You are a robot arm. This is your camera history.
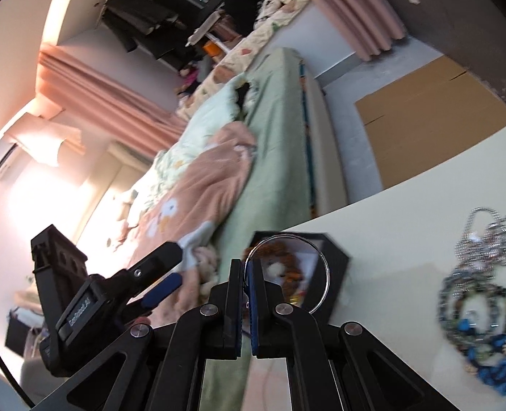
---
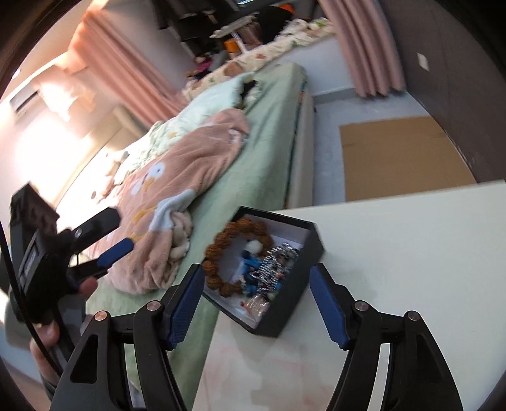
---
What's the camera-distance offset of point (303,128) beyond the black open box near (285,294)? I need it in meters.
about 0.62 metres
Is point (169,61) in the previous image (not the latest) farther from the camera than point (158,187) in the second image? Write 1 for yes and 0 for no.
1
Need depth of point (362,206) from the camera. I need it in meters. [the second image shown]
about 0.22 metres
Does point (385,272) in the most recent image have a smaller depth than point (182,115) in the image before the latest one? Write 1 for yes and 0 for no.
1
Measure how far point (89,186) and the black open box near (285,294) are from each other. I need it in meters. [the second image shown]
about 1.87 metres
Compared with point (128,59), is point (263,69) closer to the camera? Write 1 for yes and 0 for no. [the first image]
1
